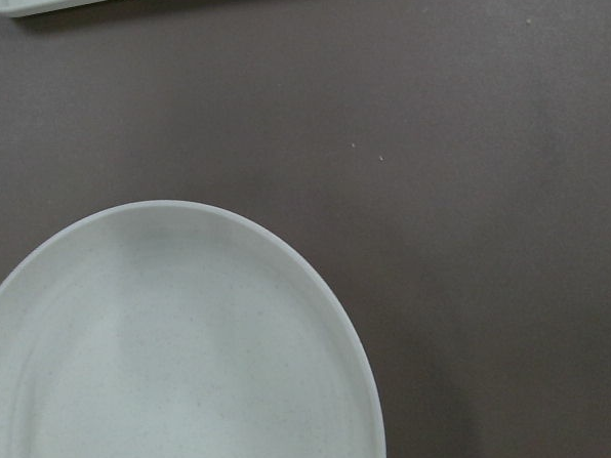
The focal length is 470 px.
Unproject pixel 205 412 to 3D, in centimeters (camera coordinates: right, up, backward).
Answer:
(-4.4, -8.1, -20.8)

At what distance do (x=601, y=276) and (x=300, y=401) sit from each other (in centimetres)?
12.9

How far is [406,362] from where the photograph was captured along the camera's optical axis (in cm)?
19.6

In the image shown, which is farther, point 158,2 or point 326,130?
point 158,2

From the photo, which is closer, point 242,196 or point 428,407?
point 428,407

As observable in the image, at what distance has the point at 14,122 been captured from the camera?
0.273m

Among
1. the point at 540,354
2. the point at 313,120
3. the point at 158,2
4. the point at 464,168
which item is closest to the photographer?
the point at 540,354

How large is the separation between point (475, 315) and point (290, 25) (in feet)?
0.542

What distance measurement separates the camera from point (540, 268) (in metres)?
0.190

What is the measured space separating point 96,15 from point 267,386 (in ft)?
0.749

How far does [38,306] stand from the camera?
228 mm

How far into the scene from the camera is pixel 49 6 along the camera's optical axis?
0.273m

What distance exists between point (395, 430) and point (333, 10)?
7.75 inches

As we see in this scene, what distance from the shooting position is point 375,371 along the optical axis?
0.649 ft

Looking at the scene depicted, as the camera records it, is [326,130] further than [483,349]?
Yes

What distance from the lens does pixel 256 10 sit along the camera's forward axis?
0.810ft

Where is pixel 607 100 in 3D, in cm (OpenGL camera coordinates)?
(12.5, 5.3, -19.6)

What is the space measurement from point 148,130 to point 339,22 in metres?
0.113

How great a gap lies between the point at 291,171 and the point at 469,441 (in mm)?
137

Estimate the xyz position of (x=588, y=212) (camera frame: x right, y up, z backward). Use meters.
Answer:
(0.114, 0.007, -0.190)

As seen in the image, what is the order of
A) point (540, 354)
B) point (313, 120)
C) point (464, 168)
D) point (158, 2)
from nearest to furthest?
1. point (540, 354)
2. point (464, 168)
3. point (313, 120)
4. point (158, 2)

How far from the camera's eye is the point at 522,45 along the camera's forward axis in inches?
8.23

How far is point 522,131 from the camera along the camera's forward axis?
0.663 feet
